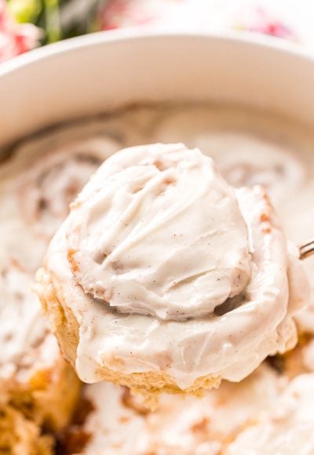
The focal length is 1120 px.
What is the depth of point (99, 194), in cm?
37.6
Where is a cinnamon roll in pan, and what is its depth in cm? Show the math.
Location: (170, 275)
Opposite edges: (50, 245), (297, 308)
Size in the image = √((297 − 50)² + (308 − 245)²) = 255 px
Real size ≈ 8.3 cm
Distance = focal length × real size / size in the image = 1120 × 8.3 / 255 = 36.5 cm
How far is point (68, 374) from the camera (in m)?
0.47
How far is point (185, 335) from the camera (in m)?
0.35
